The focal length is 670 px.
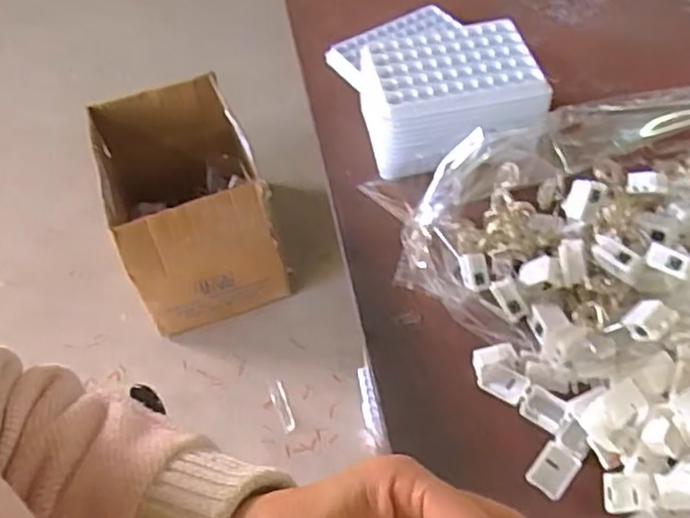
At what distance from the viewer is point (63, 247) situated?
4.834 ft

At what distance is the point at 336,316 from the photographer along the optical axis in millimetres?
1335

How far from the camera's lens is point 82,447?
33.6 cm

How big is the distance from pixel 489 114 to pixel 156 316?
3.236 feet

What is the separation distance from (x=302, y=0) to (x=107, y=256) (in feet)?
2.92

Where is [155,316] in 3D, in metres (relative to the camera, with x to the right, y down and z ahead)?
(-0.376, 0.114, 1.329)

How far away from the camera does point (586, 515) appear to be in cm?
36.5

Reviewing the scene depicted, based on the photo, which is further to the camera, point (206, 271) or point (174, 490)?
point (206, 271)

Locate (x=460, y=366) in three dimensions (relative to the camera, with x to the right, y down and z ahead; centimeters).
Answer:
(7.4, 6.9, 42.8)

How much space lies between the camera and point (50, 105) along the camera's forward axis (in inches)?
69.02

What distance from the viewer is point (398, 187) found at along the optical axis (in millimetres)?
545

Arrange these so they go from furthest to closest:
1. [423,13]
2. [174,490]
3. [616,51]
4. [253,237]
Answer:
[253,237], [616,51], [423,13], [174,490]

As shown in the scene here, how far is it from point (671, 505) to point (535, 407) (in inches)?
3.44

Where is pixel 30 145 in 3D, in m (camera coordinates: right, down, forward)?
(-0.791, -0.285, 1.691)

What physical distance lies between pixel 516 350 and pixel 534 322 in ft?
0.07

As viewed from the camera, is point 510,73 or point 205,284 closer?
point 510,73

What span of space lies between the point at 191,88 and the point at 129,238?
14.77 inches

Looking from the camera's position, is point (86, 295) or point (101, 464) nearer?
point (101, 464)

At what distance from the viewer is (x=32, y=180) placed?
63.84 inches

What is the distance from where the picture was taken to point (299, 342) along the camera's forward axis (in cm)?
132.2

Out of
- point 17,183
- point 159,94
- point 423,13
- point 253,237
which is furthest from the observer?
point 17,183

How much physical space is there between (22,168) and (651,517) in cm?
165.3

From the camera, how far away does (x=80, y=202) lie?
154.0cm
